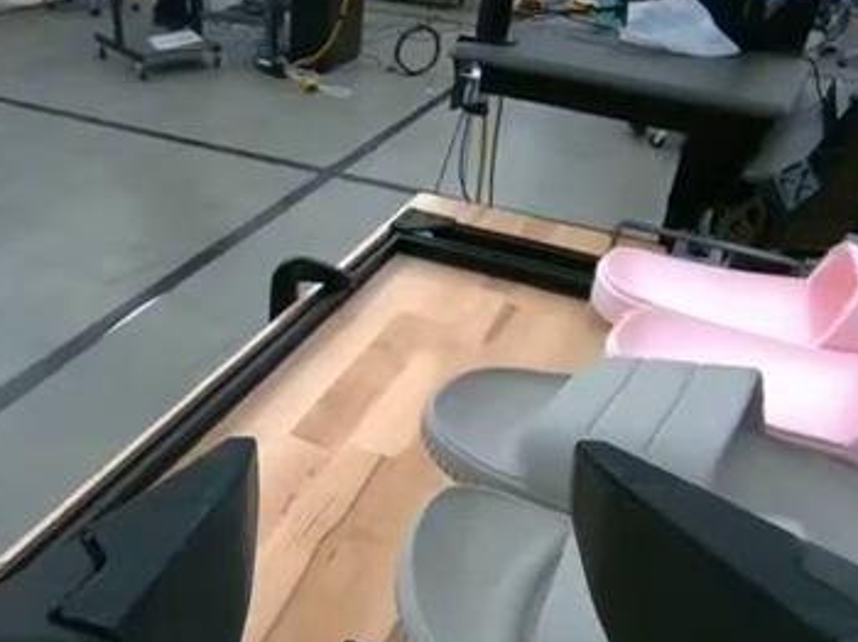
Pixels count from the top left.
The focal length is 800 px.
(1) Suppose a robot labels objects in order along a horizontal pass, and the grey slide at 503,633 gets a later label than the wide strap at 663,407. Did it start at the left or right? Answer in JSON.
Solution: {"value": "right"}
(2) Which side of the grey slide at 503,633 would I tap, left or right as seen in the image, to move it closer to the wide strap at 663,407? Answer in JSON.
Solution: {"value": "left"}
